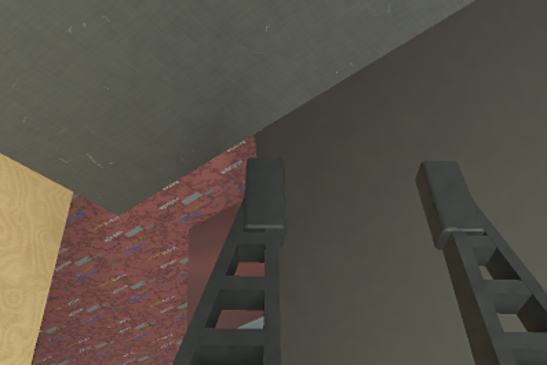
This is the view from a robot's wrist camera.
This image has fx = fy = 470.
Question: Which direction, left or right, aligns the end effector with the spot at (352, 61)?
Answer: Right

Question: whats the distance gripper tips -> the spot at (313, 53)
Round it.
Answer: 13 inches

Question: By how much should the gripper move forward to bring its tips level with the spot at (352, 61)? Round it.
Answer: 11 inches

